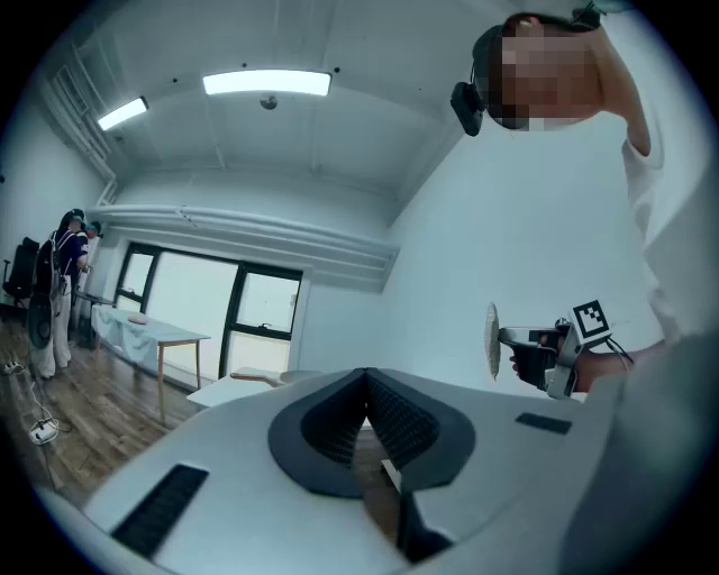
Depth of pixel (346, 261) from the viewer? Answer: About 2.2 m from the camera.
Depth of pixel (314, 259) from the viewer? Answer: About 2.1 m from the camera.
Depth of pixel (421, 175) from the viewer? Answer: About 1.7 m from the camera.
